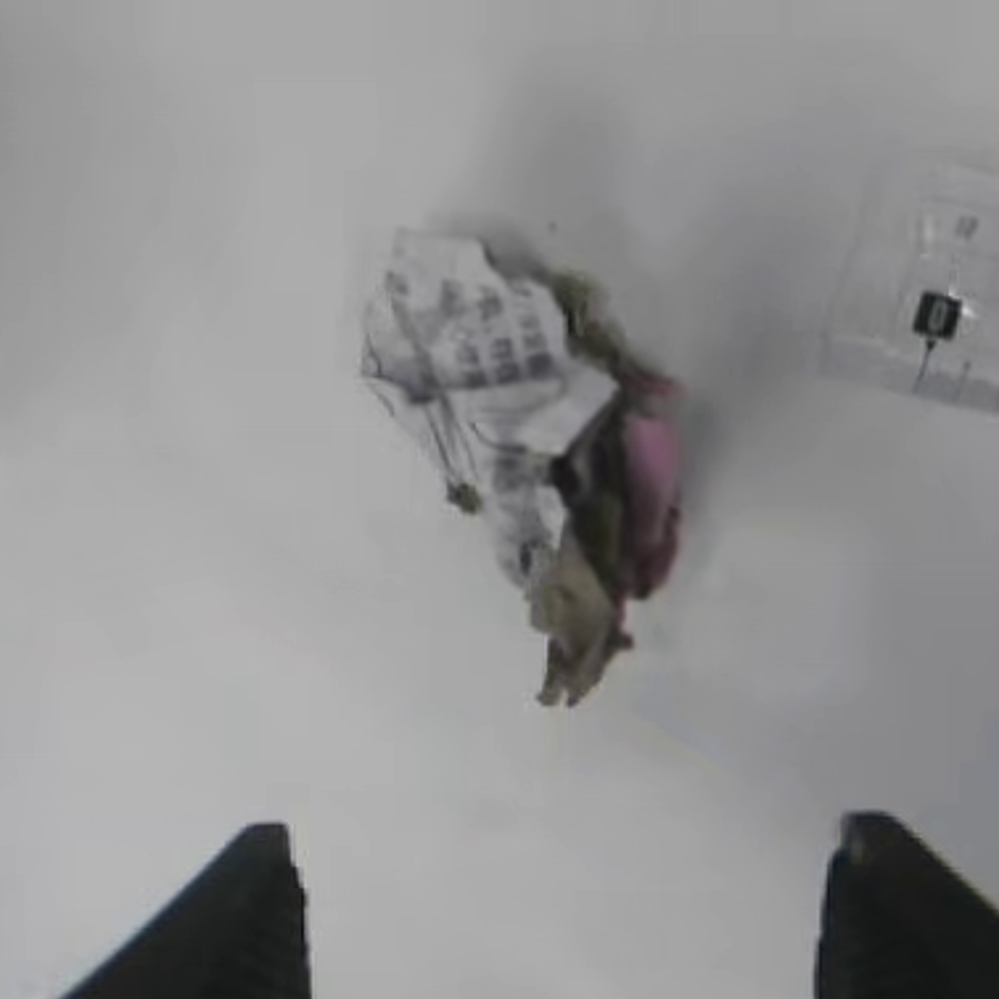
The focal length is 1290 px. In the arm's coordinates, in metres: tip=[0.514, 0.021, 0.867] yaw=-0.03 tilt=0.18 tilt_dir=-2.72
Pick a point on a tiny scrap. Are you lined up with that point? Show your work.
Tiny scrap: pixel (506, 371)
Spot straight below the gripper: (601, 642)
Offset right in the image ≈ -0.017 m
Offset up in the image ≈ 0.022 m
Image right, in the arm's axes = (cos(yaw), sin(yaw)) = (cos(-0.03), sin(-0.03)) = (1.000, -0.030)
Image up, in the arm's axes = (-sin(yaw), cos(yaw)) = (0.030, 1.000)
Move = offset right × image right + offset up × image up = -0.017 × (1.000, -0.030) + 0.022 × (0.030, 1.000) = (-0.016, 0.023) m
Goal = tip + move = (0.514, 0.021) + (-0.016, 0.023) = (0.498, 0.044) m
Length of the move = √((-0.016)² + 0.023²) = 0.028 m
Lined up (within 0.02 m)? 0.028 ≥ 0.02, so no
